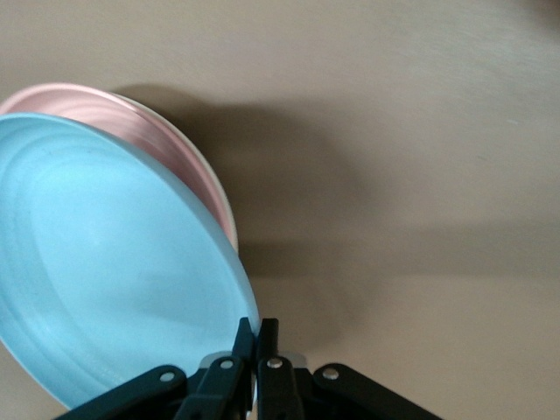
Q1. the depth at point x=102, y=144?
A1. 0.165 metres

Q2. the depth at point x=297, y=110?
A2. 0.210 metres

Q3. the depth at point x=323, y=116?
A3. 0.207 metres

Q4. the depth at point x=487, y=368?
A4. 0.237 metres

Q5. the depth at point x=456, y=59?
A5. 0.181 metres

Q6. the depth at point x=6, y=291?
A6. 0.215 metres

